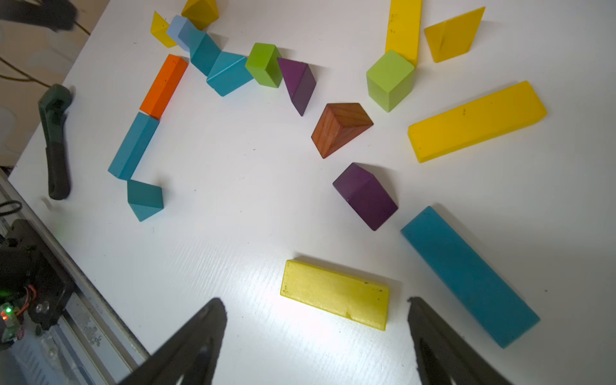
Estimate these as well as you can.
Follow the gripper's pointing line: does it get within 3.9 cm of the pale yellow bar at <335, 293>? No
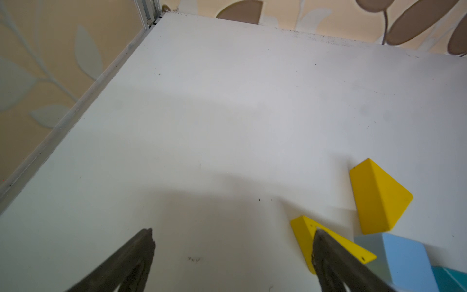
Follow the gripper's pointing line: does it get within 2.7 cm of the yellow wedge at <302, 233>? No
